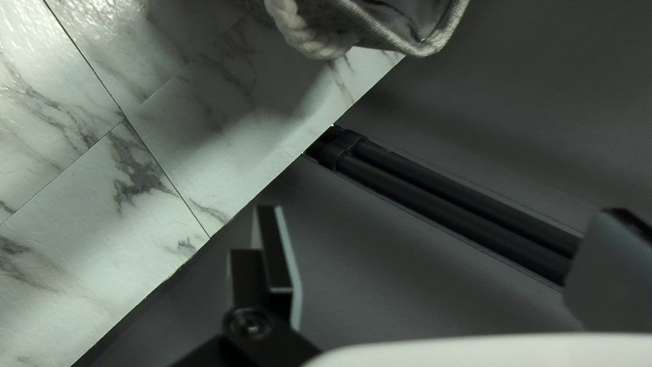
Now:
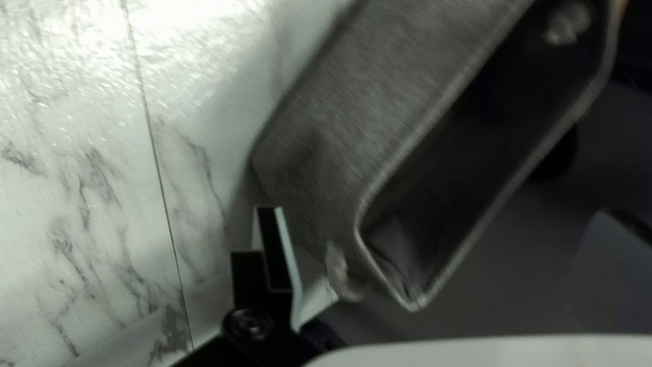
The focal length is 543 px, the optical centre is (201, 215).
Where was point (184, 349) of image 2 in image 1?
[160, 188]
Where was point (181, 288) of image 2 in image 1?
[119, 110]
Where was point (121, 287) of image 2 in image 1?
[30, 118]
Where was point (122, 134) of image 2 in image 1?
out of view
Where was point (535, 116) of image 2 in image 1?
out of view
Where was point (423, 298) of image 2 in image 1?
[439, 36]
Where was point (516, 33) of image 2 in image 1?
out of view
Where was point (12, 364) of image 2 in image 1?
out of view
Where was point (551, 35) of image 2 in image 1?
out of view
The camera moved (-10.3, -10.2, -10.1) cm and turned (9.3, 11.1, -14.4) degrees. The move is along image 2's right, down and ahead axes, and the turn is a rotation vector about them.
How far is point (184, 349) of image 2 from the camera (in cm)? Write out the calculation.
In image 1: (160, 188)
Lens distortion: small
With the camera's turn undone = (160, 188) rotated by (-9.3, -11.1, 14.4) degrees = (49, 253)
Shift in x = 49 - 184 = -135 px
Pixels from centre = 49 - 201 = -152 px
Depth = (focal length × move right - pixels from centre × move ahead) / shift = (543 × (-10.3) - (-152) × (-10.1)) / (-135) = (-5592.9 - 1535.2) / (-135) = -7128.1 / (-135) = 52.8 cm
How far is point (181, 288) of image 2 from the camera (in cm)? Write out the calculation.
In image 1: (119, 110)
Lens distortion: small
With the camera's turn undone = (119, 110) rotated by (-9.3, -11.1, 14.4) degrees = (30, 165)
Shift in x = 30 - 181 = -151 px
Pixels from centre = 30 - 201 = -171 px
Depth = (focal length × move right - pixels from centre × move ahead) / shift = (543 × (-10.3) - (-171) × (-10.1)) / (-151) = (-5592.9 - 1727.1) / (-151) = -7320 / (-151) = 48.5 cm
